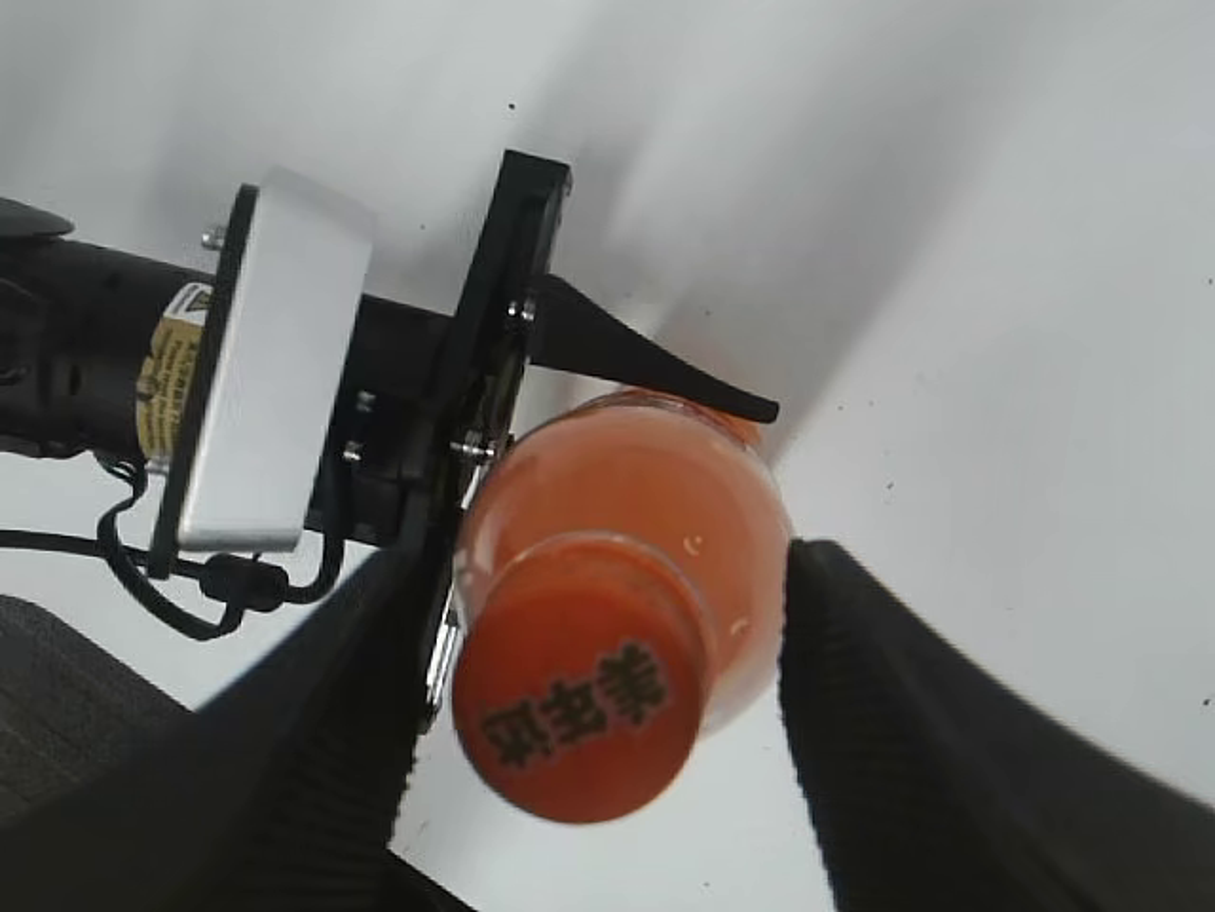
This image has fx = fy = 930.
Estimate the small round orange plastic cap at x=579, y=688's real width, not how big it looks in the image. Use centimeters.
2.8
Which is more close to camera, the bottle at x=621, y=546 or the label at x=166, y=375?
bottle
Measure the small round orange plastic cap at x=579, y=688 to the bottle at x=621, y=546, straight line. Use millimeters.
18
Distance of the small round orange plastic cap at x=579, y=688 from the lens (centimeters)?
10.2
